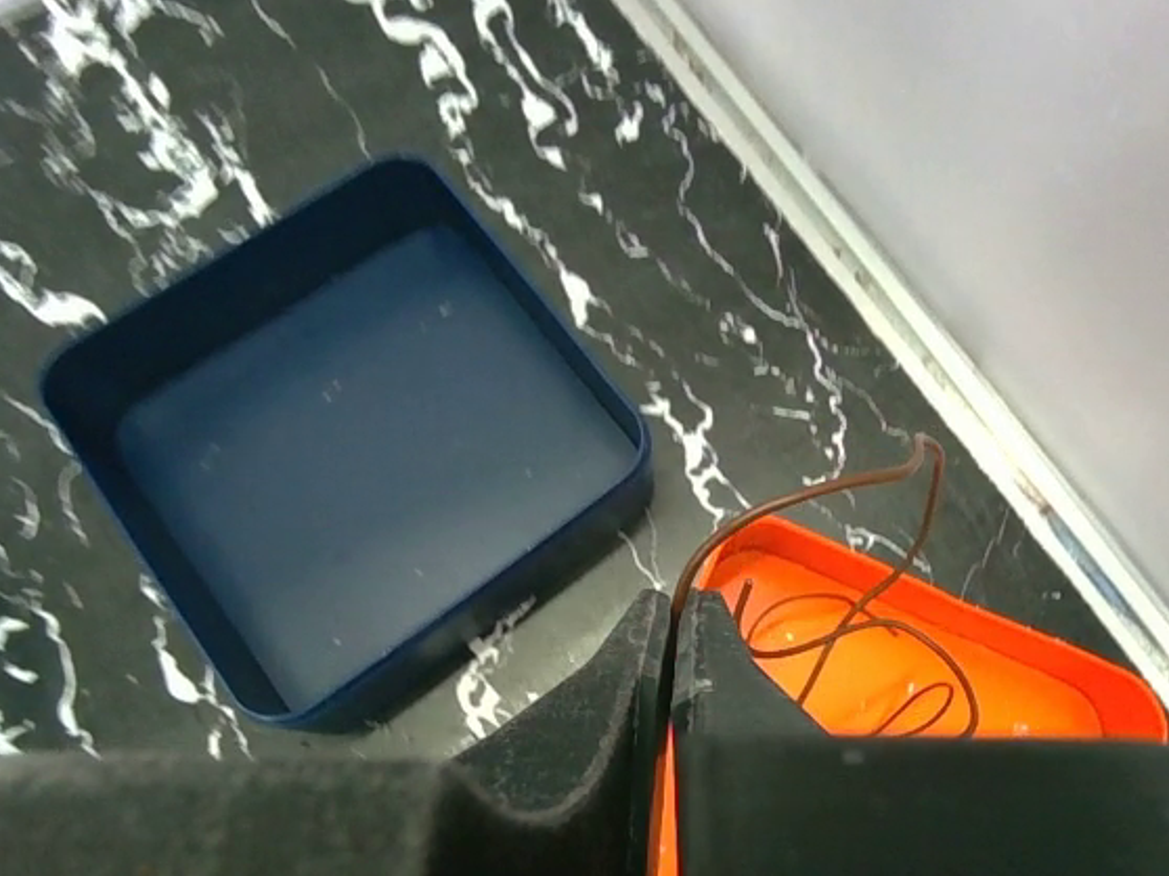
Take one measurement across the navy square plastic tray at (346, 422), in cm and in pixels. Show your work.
Actual span: about 19.3 cm
Edge pixels: (235, 247), (483, 628)
Span in pixels = sqrt((483 - 235)^2 + (628 - 247)^2) = 455 px
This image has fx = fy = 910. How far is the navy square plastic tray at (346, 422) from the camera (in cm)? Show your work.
Depth = focal length * actual span / span in pixels = 910 * 19.3 / 455 = 38.6 cm
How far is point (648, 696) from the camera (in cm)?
9.5
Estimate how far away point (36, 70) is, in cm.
45.8
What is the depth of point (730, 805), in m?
0.032
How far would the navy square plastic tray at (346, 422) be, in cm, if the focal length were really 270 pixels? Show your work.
Depth = focal length * actual span / span in pixels = 270 * 19.3 / 455 = 11.5 cm
